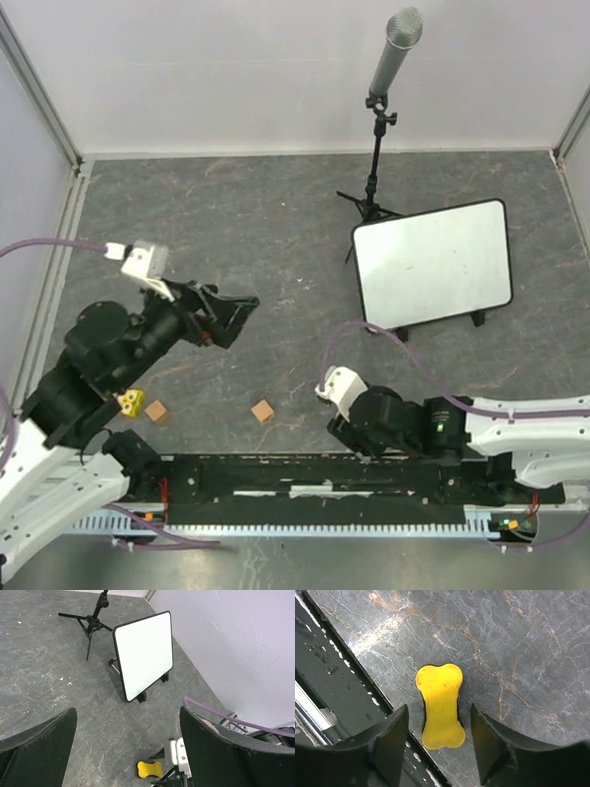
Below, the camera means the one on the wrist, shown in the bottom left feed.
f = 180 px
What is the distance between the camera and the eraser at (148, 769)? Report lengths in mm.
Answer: 436 millimeters
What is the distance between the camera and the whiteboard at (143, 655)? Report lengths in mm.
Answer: 518 millimeters
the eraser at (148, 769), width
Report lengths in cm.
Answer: 3.0 centimeters
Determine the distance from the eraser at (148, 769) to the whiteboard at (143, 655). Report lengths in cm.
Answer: 30.8 centimeters
